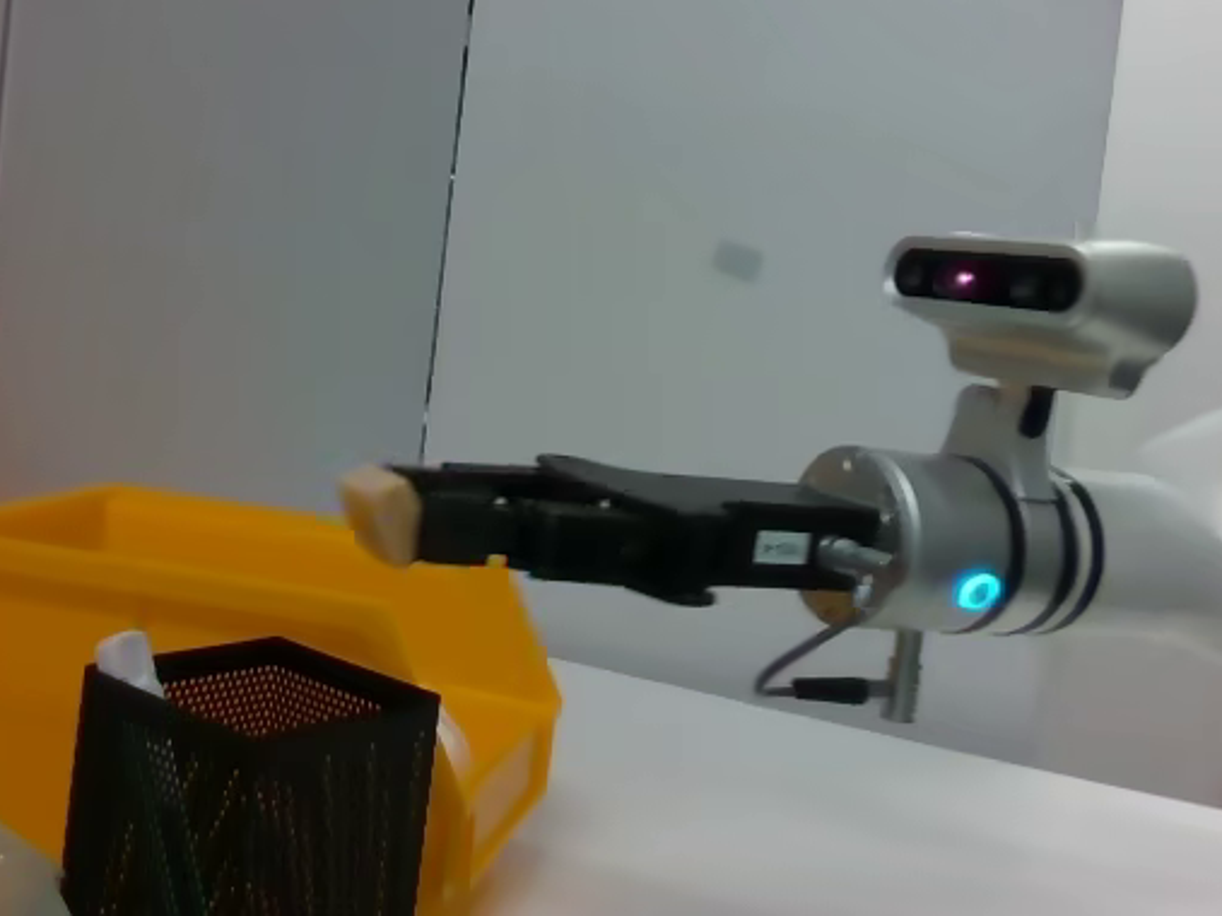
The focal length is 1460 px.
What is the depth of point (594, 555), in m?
0.442
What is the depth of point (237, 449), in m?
0.789
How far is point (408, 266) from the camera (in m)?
0.934
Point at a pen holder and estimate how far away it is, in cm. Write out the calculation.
Pixel: (254, 784)
Edges: (73, 777), (430, 777)
Size in pixels = 430 - 73 = 357 px
Real size ~ 9.6 cm
Distance = focal length * real size / size in pixels = 1460 * 9.6 / 357 = 39.3 cm
